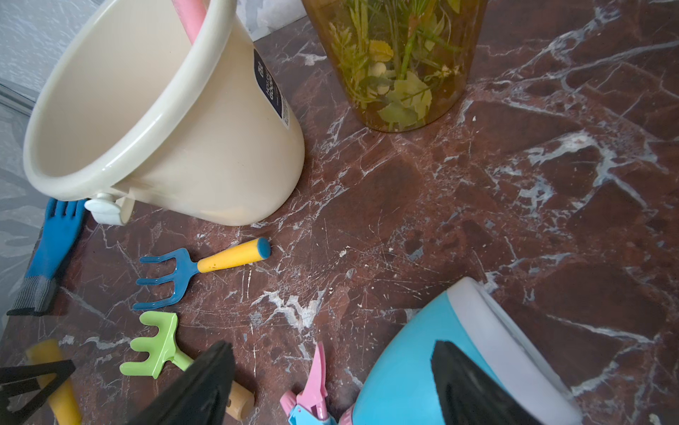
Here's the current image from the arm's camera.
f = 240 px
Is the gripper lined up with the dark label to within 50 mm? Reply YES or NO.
NO
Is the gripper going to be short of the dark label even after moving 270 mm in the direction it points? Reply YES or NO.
NO
